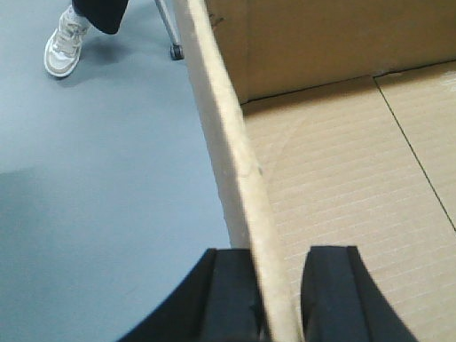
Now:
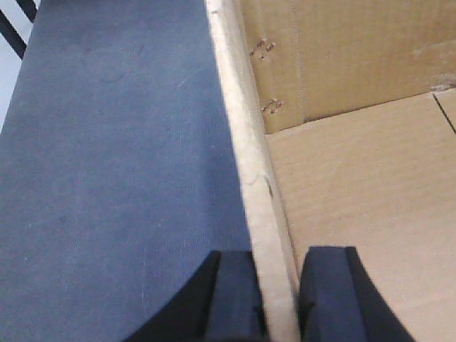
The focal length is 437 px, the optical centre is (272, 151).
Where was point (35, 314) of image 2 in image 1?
out of view
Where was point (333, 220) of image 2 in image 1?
[277, 199]
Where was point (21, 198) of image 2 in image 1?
out of view
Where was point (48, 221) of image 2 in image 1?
out of view
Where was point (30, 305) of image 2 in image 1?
out of view
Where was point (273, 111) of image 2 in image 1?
hidden
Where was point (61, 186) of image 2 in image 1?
out of view
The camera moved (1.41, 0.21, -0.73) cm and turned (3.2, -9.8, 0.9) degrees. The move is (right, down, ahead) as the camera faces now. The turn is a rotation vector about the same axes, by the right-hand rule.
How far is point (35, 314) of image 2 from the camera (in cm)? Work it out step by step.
Same point in image 1: out of view, so can't triangulate
Depth by eye ≈ 44.6 cm
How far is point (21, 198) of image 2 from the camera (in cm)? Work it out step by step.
Same point in image 1: out of view, so can't triangulate
Depth by eye ≈ 53.6 cm
